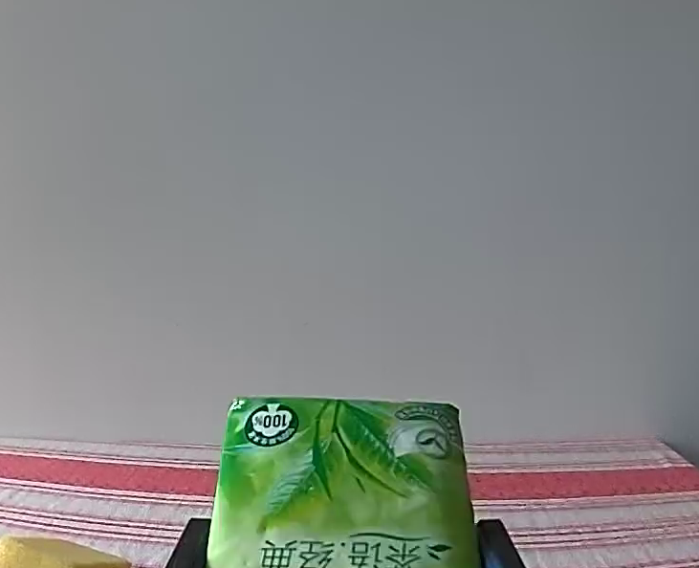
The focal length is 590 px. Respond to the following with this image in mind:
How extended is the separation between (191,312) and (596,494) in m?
0.378

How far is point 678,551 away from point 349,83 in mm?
444

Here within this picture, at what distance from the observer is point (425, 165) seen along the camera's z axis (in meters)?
0.499

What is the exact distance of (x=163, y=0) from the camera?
0.488m

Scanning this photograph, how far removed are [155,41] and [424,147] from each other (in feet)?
0.861

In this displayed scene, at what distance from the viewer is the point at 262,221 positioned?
505 millimetres

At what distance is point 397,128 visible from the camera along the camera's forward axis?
496 millimetres

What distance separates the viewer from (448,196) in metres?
0.503

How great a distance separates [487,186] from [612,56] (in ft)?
0.623

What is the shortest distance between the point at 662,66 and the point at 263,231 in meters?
0.421

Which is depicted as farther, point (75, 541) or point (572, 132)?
point (572, 132)

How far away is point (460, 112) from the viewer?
19.53 inches

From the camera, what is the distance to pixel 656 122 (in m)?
0.505

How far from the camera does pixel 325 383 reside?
51.5 centimetres

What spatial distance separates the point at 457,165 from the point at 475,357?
16.9 centimetres

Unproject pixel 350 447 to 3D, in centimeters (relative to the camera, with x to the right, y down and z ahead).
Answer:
(0.0, 3.2, 11.3)

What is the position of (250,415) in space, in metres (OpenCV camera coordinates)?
(-0.021, 0.027, 0.119)

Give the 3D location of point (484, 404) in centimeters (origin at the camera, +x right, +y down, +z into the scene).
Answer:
(12.3, 10.7, 51.9)

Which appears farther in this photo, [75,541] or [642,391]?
[642,391]

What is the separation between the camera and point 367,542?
98 mm
